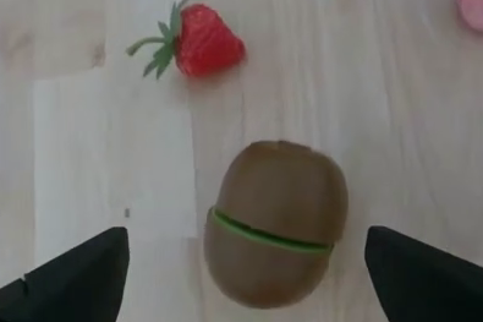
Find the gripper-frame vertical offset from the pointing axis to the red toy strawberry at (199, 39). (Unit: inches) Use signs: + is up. 2.1
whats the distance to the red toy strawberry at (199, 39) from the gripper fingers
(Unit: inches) 4.4
